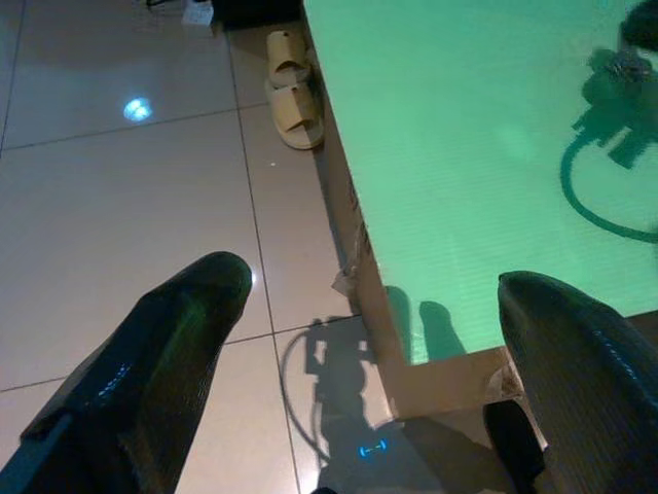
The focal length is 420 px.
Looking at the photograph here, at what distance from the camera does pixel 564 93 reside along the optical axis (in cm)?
26.2

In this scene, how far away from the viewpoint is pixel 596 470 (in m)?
0.065

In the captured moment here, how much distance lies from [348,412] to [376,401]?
53 millimetres

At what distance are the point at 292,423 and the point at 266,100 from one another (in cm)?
69.7

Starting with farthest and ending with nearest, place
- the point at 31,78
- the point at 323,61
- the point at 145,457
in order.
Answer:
the point at 31,78 → the point at 323,61 → the point at 145,457

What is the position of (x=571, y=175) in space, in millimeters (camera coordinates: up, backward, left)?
(41, -233, -133)

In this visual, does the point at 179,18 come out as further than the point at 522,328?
Yes

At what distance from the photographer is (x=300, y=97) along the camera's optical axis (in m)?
0.892

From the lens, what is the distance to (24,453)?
0.174 ft

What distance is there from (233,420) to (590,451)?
0.722 m

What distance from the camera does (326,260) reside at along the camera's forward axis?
0.820 metres

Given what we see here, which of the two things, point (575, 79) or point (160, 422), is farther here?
point (575, 79)

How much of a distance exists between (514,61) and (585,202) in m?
0.111

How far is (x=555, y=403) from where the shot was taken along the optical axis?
76mm

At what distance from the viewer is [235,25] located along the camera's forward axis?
1035 millimetres

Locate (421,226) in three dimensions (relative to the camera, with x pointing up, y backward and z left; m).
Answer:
(0.011, -0.215, -0.045)

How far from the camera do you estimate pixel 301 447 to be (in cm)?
69.0

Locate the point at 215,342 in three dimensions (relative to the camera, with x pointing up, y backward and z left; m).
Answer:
(-0.019, -0.086, 0.024)

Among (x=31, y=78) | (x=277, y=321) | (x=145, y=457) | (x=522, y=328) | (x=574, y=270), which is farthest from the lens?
(x=31, y=78)

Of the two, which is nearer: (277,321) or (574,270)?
(574,270)

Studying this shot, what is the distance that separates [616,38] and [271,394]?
26.15 inches

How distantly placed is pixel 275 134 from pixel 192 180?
207mm

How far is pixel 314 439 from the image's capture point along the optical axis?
2.282 feet
